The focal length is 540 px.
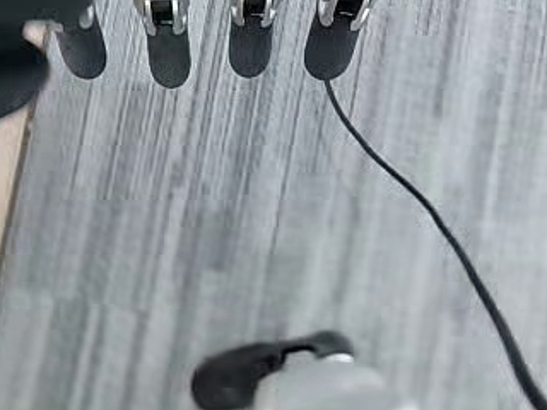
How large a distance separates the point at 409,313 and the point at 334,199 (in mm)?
150

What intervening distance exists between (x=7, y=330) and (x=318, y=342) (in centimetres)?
37.9

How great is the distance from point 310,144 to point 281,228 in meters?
0.106

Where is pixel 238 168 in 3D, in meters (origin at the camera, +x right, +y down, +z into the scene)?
(-0.043, -0.044, 0.661)

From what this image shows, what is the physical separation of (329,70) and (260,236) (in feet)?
1.561

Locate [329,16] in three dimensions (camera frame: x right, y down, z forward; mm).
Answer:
(15, -53, 160)

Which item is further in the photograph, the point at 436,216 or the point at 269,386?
the point at 436,216

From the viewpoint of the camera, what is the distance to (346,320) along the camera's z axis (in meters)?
0.655

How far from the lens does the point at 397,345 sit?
65.5cm

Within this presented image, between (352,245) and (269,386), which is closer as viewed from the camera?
(269,386)

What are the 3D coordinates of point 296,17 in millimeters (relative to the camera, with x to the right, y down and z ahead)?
(26, -228, 681)

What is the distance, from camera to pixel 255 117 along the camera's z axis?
0.667m

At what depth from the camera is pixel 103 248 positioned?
2.107 ft

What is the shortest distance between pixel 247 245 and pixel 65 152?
0.842ft

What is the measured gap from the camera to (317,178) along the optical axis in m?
0.667

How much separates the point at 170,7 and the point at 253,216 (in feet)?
1.666

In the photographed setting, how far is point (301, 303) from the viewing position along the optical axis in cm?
65.3

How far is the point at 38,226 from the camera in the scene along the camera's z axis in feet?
2.101

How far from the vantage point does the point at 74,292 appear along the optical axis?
636 millimetres

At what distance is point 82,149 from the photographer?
2.138 feet
